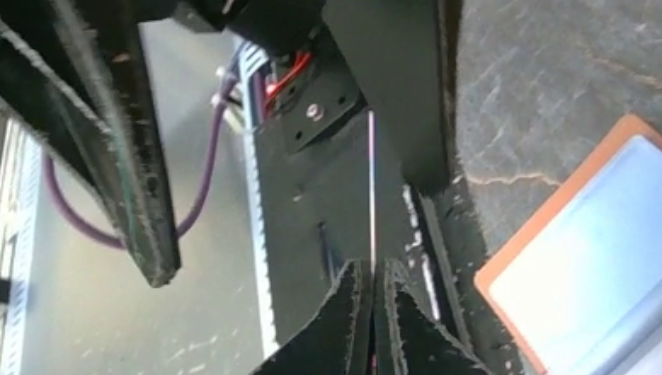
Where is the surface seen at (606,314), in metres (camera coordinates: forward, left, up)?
(0.283, -0.110, -0.050)

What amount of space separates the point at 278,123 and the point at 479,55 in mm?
164

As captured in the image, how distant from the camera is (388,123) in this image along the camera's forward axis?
232mm

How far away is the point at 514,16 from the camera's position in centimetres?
38.6

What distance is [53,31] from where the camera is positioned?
172mm

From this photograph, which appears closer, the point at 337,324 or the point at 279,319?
the point at 337,324

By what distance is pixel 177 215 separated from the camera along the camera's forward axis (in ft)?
1.88

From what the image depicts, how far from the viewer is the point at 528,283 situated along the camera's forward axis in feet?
1.03

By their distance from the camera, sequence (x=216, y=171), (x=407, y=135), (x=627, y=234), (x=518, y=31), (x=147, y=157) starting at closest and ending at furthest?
(x=147, y=157)
(x=407, y=135)
(x=627, y=234)
(x=518, y=31)
(x=216, y=171)

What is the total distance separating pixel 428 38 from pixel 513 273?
0.15 metres

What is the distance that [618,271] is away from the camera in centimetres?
28.6

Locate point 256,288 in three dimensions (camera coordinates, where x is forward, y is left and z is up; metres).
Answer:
(0.468, 0.046, -0.064)

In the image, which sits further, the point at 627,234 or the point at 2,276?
the point at 2,276

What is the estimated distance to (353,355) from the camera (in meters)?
0.09

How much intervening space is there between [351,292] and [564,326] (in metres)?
0.20

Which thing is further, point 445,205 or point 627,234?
point 445,205

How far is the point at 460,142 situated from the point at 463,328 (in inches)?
3.84

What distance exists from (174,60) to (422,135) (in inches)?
19.65

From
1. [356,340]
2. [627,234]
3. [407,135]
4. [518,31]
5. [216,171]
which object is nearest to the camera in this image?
[356,340]

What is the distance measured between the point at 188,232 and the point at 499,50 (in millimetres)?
278

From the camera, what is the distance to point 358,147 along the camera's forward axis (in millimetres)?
440

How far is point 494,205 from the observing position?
354 millimetres

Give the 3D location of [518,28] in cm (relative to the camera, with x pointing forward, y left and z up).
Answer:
(38.2, -9.9, 8.4)
